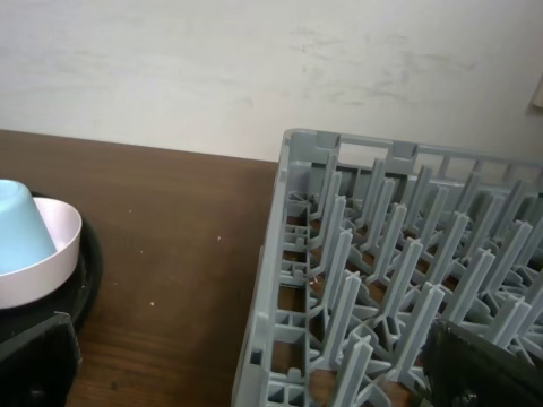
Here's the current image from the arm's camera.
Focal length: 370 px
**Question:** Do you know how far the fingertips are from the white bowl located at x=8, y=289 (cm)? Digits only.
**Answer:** 26.8

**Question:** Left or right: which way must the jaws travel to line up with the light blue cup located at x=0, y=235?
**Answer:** left

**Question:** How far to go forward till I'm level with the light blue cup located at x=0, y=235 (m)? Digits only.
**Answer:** 0.175

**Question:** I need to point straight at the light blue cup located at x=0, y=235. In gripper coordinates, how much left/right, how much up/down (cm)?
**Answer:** left: 19.6, down: 7.1

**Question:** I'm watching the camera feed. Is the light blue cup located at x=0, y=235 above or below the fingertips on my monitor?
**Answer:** above

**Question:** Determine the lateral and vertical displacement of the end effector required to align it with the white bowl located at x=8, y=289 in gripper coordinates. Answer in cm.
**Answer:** left: 18.9, down: 10.9

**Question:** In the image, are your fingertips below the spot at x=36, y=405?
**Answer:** no

